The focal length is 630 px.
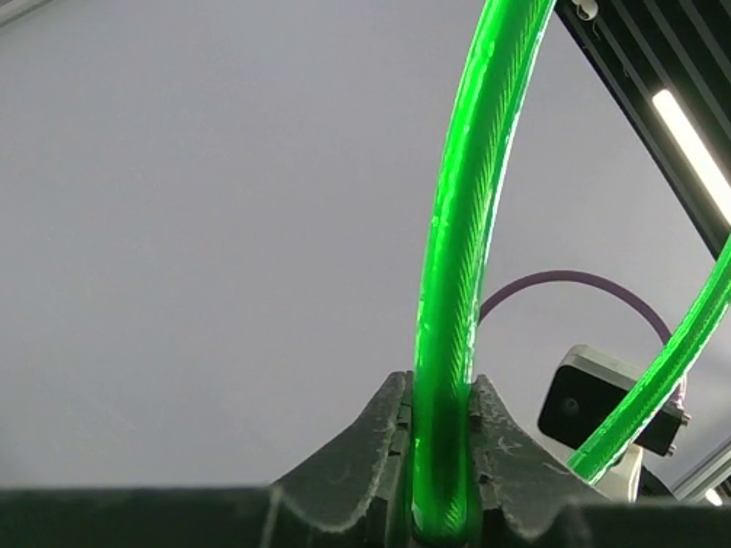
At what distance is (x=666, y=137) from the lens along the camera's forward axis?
9.022 ft

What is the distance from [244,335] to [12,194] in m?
0.329

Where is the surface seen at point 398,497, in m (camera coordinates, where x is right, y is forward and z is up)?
(0.005, 0.089, -0.032)

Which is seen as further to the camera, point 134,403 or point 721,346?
point 721,346

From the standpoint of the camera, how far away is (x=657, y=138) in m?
2.770

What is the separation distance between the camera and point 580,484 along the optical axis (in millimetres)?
75

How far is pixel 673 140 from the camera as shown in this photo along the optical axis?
8.836ft

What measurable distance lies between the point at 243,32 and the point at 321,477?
0.874 meters

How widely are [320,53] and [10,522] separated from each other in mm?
896

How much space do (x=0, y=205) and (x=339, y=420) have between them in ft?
1.623

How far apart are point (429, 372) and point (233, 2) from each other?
0.868 meters

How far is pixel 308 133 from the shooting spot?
2.835 feet

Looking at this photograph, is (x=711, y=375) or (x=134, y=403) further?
(x=711, y=375)

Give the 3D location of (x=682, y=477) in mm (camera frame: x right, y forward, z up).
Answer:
(465, 851, -299)

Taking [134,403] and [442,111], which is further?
[442,111]

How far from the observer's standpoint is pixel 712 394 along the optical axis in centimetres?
86.7

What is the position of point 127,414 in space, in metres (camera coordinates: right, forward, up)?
(-0.294, 0.813, -0.177)

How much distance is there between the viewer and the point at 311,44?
0.875 m

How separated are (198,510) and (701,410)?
39.03 inches

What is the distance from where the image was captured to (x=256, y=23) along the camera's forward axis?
2.865ft

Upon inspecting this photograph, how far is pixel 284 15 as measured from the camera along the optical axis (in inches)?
34.50
